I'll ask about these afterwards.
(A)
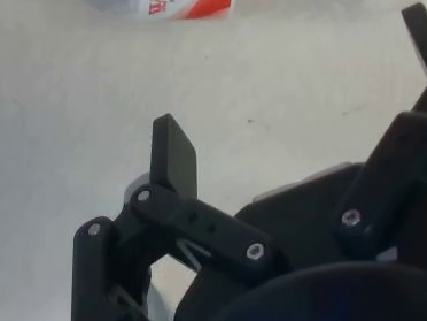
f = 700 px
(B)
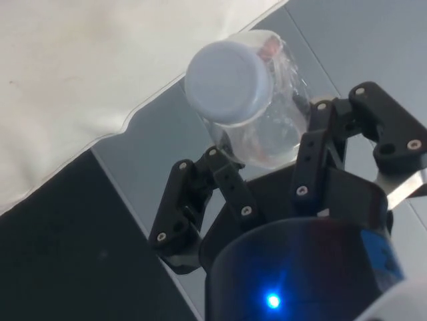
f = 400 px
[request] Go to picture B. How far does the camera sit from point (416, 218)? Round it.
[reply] 120 cm
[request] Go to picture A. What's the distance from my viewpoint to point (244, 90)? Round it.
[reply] 46 cm
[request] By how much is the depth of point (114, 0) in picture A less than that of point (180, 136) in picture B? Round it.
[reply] 92 cm
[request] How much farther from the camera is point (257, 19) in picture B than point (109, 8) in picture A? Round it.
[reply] 22 cm
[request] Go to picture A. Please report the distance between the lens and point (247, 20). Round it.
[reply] 43 cm
